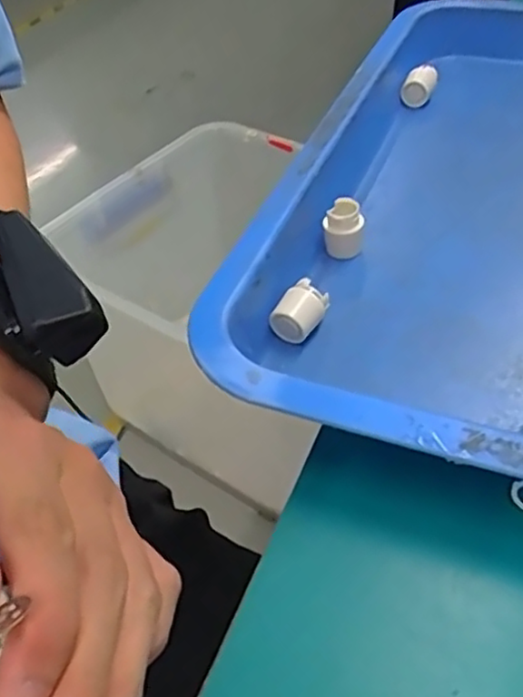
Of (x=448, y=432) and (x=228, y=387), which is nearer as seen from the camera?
(x=448, y=432)

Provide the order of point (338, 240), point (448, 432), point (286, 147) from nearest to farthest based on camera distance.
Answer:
1. point (448, 432)
2. point (338, 240)
3. point (286, 147)

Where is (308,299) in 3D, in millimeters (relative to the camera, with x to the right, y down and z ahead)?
(22, -23, 318)

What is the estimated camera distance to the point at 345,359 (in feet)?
1.051

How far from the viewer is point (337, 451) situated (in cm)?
27.5

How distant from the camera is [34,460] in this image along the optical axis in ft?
0.634

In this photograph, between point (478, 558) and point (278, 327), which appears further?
point (278, 327)

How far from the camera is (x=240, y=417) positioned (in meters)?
1.016

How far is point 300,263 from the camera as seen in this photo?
342 mm

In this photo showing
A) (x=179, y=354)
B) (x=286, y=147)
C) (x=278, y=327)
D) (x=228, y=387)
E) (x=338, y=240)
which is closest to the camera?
(x=228, y=387)

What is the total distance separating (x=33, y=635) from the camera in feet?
0.501

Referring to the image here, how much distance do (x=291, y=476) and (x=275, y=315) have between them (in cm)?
69.8

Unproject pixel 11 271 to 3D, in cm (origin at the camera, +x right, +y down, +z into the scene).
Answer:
(-10.4, -3.2, 27.8)

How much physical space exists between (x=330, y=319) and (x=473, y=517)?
0.120 meters

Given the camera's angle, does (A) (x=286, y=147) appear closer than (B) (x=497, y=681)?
No

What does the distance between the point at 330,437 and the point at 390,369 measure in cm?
5.3

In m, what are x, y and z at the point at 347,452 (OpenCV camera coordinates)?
(0.035, 0.042, 0.274)

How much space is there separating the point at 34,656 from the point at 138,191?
106.1 centimetres

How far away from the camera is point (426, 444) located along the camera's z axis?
0.777 ft

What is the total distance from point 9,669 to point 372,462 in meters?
0.160

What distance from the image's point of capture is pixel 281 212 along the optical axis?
33.7 centimetres

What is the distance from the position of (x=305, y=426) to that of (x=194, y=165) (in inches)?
22.12

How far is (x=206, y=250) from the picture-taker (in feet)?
4.013
